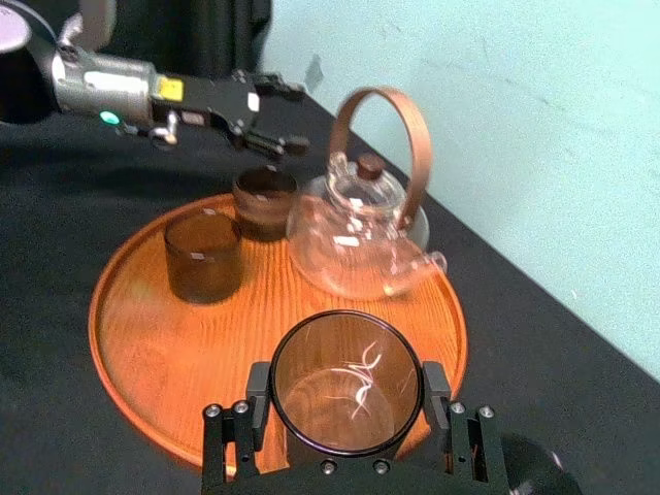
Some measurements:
- How far away from the viewer does the tray at [145, 341] sit?
A. 93 millimetres
B. 327 millimetres
C. 175 millimetres
D. 612 millimetres
- B. 327 millimetres
- depth from camera for pixel [301, 117]
A. 764 millimetres
B. 1254 millimetres
- A. 764 millimetres
- distance from camera to pixel [17, 437]?
A. 389 millimetres
B. 580 millimetres
C. 261 millimetres
- C. 261 millimetres
- depth of pixel [199, 42]
A. 519 millimetres
B. 288 millimetres
C. 934 millimetres
- C. 934 millimetres
- pixel [620, 117] further than 800 millimetres from cam
A. Yes
B. No
- B. No
- Would pixel [637, 168] be farther from the viewpoint than pixel [517, 74]?
A. No
B. Yes
- A. No
